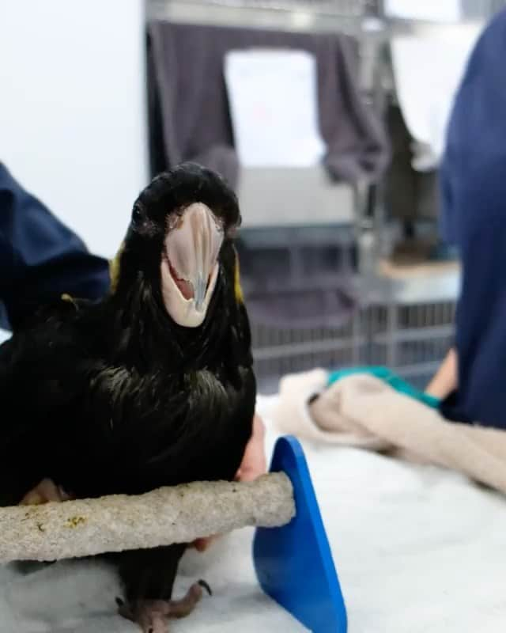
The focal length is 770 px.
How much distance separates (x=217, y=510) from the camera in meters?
0.43

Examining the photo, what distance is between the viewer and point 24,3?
107cm

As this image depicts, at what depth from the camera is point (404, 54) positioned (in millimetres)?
1404

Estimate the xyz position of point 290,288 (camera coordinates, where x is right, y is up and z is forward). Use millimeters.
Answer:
(67, 50, 1377)

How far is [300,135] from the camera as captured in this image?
1334mm

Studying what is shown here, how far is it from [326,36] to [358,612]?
1108mm

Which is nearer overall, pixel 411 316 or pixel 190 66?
pixel 190 66

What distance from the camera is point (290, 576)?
18.4 inches

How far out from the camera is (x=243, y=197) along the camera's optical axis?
1.27m

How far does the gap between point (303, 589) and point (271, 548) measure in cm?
4

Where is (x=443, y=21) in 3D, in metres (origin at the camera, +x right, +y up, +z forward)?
(0.36, 0.55, 1.46)

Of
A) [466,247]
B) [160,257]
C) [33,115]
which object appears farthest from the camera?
[33,115]

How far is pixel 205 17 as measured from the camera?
49.5 inches

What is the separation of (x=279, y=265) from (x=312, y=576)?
96 cm

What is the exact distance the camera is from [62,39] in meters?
1.11

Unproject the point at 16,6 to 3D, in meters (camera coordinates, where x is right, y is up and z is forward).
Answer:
(-0.33, 0.43, 1.07)

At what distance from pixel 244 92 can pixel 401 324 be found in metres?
0.60

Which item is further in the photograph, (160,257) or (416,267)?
(416,267)

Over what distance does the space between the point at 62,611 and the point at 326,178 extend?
1000mm

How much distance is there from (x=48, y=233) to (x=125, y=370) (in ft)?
0.76

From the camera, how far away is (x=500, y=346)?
749 millimetres

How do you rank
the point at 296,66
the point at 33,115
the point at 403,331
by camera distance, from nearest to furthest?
the point at 33,115
the point at 296,66
the point at 403,331

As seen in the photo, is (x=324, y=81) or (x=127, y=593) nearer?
(x=127, y=593)
